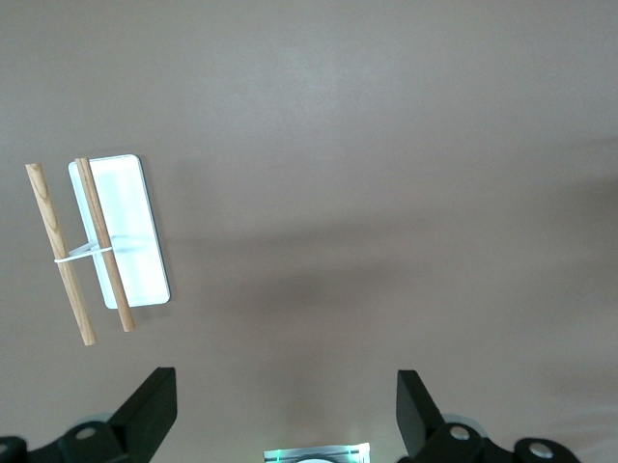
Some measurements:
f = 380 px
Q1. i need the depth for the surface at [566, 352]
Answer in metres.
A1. 0.641 m.

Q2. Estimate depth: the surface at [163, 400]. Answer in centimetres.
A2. 13.8 cm.

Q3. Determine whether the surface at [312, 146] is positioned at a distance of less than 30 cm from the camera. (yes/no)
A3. No.

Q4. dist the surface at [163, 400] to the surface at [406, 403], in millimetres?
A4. 89 mm.

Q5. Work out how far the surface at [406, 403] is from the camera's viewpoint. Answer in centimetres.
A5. 13.4 cm.

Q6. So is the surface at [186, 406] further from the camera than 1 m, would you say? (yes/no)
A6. No.

